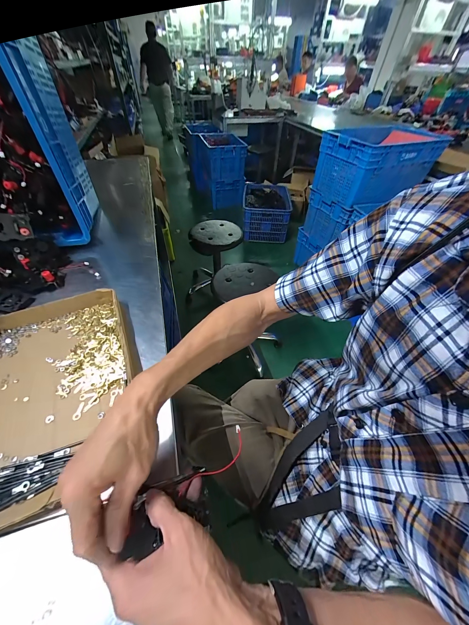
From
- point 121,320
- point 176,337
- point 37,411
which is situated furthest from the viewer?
point 176,337

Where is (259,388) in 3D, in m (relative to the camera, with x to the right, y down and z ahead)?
(0.062, 0.187, 0.551)

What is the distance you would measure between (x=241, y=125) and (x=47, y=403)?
2.715 m

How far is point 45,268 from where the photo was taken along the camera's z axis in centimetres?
52.0

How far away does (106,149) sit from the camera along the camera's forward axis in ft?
6.720

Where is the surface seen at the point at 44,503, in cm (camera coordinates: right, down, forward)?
(-20.9, 21.0, 24.7)

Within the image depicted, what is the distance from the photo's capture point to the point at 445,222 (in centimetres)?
20.0

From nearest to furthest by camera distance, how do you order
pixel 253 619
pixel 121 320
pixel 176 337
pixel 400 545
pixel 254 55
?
pixel 253 619 → pixel 400 545 → pixel 121 320 → pixel 176 337 → pixel 254 55

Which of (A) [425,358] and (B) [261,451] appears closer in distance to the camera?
(A) [425,358]

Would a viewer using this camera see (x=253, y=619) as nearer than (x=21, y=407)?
Yes

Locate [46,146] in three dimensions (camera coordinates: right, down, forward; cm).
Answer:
(-41.6, -36.8, 49.9)

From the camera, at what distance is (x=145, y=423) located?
22.5 centimetres

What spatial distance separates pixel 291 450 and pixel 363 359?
0.696ft

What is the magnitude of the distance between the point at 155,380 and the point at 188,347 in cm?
6.3

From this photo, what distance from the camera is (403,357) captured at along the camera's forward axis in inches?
8.16

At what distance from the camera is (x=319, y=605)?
200 mm

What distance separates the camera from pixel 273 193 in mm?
2159

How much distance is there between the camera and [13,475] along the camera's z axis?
0.902ft

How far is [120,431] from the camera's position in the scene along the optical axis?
21.0 centimetres

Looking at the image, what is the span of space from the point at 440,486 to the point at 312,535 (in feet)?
0.888

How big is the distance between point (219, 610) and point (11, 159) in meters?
0.797

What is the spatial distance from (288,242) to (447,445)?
83.81 inches
